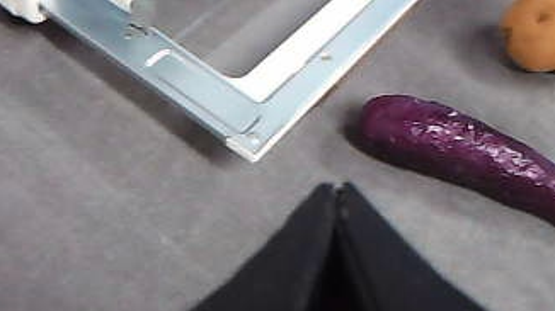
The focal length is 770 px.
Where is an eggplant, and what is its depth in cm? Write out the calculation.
Pixel: (421, 136)
Edges: (482, 192), (504, 135)
Size in pixels = √((504 − 482)² + (192 − 135)²) = 61 px
Real size ≈ 3.7 cm
Depth = focal length × real size / size in pixels = 770 × 3.7 / 61 = 46.7 cm
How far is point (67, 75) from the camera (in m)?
0.469
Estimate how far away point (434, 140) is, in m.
0.460
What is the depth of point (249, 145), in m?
0.408
